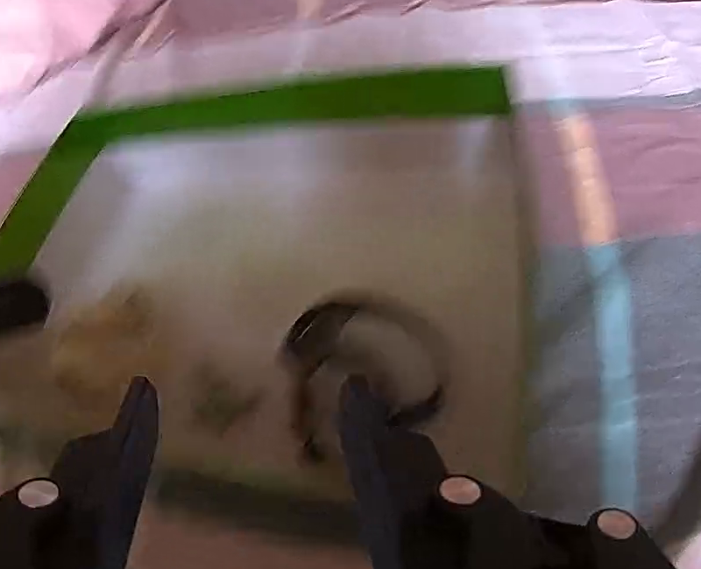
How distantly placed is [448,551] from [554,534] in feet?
0.062

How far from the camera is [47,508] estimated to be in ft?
0.220

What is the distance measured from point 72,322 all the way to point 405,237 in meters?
0.205

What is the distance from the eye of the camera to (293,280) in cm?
28.7

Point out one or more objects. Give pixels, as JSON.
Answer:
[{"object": "dark bracelet", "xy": [349, 350]}]

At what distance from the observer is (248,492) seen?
0.730 ft

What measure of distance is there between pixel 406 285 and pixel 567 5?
320 mm

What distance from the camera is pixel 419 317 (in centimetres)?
25.9

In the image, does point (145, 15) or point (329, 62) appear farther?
point (145, 15)

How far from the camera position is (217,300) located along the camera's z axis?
0.949 feet

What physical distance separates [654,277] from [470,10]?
0.299 metres

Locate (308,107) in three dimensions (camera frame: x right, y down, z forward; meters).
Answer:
(-0.022, -0.098, 0.287)

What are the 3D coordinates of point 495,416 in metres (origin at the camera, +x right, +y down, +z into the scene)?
(0.064, 0.056, 0.222)

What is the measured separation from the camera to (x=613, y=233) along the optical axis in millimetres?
262

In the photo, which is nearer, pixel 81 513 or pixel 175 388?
pixel 81 513

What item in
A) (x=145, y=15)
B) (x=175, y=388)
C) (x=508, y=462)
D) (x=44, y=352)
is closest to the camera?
(x=508, y=462)

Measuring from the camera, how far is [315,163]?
1.048 feet

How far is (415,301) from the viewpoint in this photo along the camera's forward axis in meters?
0.265
